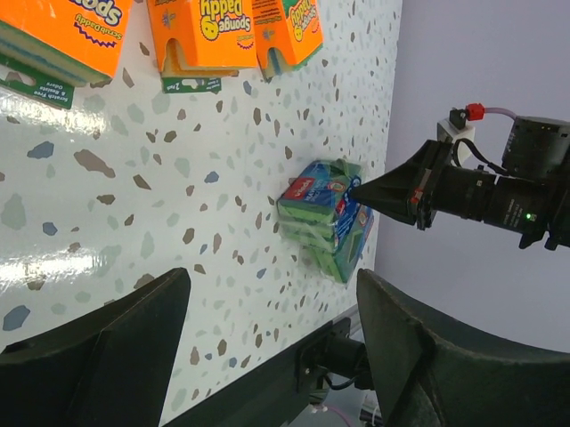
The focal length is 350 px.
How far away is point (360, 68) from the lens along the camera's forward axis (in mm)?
615

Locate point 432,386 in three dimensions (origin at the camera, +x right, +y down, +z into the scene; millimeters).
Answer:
(29, 35, 72)

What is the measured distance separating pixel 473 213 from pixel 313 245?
192 millimetres

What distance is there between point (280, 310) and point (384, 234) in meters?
0.443

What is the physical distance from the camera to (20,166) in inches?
7.97

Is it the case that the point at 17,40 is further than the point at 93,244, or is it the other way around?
the point at 93,244

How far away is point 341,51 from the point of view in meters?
0.544

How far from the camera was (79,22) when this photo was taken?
0.176 metres

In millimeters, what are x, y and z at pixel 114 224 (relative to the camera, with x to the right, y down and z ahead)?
(-131, 6, 257)

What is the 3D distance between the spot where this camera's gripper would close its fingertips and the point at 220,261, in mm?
224

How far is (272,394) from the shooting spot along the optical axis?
0.473 metres

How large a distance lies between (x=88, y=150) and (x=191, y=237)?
11.9 cm

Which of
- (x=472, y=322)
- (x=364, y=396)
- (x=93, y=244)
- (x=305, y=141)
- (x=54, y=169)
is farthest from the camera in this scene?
(x=364, y=396)

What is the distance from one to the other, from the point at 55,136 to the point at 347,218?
336 mm

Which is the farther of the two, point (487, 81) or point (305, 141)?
point (487, 81)

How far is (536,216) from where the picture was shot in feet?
1.152

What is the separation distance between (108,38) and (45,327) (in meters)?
0.184

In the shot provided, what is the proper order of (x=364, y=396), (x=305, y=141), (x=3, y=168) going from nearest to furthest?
(x=3, y=168)
(x=305, y=141)
(x=364, y=396)

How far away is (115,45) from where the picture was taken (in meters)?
0.193

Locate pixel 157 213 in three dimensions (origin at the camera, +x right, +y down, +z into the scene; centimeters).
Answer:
(-11.1, -0.3, 28.8)

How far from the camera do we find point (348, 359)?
551 mm

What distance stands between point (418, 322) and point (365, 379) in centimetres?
50.0

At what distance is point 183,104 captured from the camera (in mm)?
298

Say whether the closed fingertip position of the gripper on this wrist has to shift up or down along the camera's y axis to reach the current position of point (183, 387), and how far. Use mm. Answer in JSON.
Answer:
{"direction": "down", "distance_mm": 143}

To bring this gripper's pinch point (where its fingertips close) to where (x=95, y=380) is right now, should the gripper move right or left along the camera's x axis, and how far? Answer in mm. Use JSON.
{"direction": "left", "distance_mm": 35}

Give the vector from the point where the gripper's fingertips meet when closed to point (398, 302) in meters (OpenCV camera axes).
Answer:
(0.040, 0.001, -0.047)
